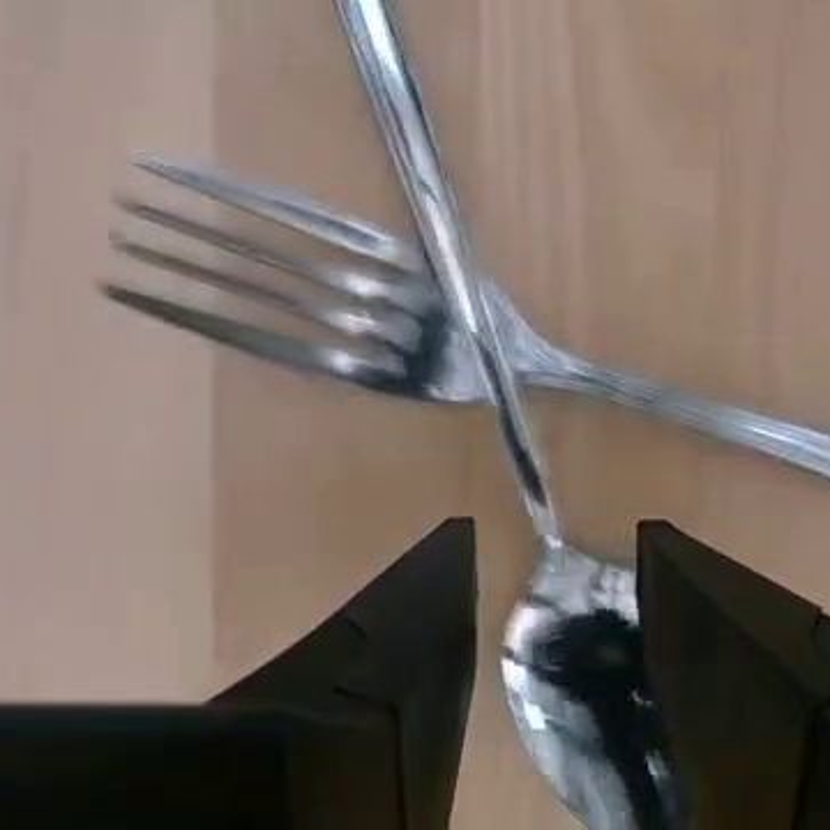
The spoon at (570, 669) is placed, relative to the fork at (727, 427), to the left in this shot.
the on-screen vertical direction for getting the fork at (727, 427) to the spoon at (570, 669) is down
